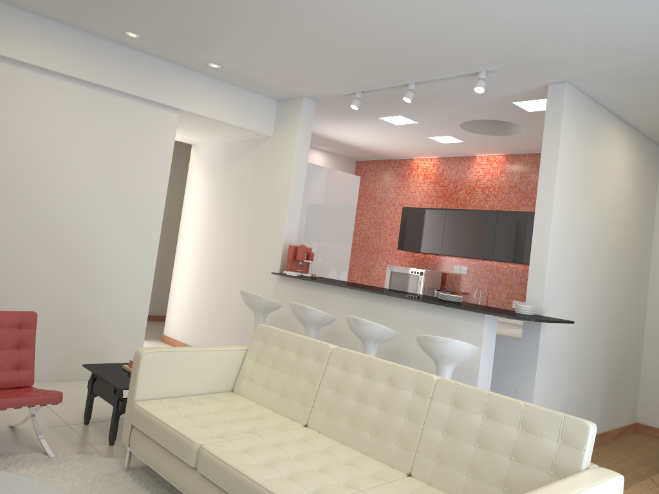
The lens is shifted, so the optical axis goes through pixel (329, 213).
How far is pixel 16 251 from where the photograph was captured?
4.94 meters

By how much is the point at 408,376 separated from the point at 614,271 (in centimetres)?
359

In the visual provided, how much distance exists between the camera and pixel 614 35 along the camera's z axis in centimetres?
384

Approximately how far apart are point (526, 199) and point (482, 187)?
693 mm

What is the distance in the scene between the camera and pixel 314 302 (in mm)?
5744

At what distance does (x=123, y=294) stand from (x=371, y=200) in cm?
499

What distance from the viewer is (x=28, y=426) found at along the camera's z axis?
402cm

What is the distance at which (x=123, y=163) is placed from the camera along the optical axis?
5557mm

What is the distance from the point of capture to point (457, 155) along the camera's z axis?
27.8 ft

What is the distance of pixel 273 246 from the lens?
6361 mm

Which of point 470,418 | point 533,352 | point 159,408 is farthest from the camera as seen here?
point 533,352

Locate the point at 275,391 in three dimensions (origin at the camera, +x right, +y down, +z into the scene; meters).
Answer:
(-0.35, 1.15, 3.68)

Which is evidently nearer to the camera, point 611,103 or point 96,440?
point 96,440

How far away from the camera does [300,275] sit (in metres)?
5.93

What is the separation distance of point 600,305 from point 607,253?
0.52 meters

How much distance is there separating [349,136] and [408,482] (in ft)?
19.5

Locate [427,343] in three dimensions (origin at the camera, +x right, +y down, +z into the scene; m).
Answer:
(0.69, 0.92, 4.02)

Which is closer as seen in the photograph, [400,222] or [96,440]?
[96,440]

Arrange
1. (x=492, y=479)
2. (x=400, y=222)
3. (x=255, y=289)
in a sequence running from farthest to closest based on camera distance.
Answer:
(x=400, y=222) → (x=255, y=289) → (x=492, y=479)

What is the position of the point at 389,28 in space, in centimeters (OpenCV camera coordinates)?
(45, -137, 423)

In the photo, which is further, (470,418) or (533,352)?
(533,352)

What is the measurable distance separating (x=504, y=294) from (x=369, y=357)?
4.85 m

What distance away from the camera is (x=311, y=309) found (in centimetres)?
499
